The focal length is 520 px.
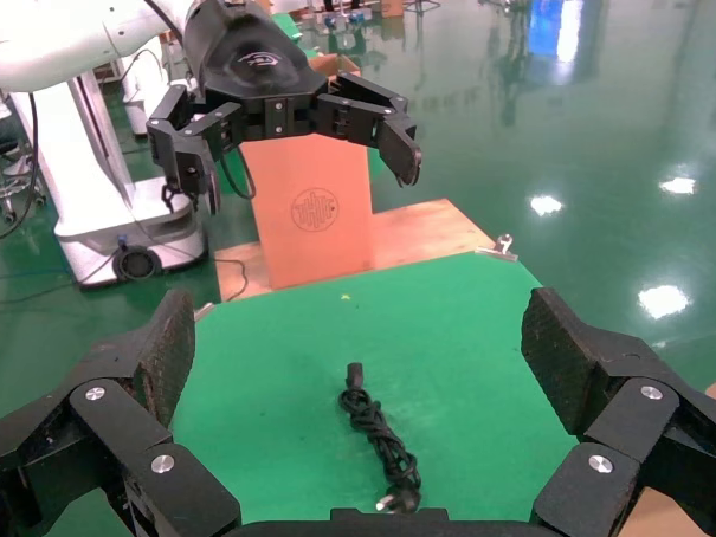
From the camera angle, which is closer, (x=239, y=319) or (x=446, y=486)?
(x=446, y=486)

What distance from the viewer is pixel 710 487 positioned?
0.10 m

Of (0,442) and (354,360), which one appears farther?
(354,360)

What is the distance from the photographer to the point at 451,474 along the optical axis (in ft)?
1.86

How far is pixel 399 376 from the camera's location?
0.69 meters

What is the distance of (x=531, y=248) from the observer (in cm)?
96.4

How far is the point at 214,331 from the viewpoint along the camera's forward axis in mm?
776

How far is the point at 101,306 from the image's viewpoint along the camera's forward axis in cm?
92.4

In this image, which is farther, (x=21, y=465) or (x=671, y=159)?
(x=671, y=159)

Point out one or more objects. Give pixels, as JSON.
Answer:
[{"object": "data cable", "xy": [374, 434]}]

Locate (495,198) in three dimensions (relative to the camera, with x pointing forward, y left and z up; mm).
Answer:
(1132, -293, 151)

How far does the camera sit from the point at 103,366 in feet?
0.35

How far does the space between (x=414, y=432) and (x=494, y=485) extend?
10.6cm

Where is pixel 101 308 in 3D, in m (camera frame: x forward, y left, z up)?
(0.920, 0.473, -0.073)

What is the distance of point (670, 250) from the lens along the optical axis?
0.93m

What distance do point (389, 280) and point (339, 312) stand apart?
4.75 inches

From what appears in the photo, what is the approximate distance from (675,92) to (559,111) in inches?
13.91

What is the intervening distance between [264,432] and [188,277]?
453 mm
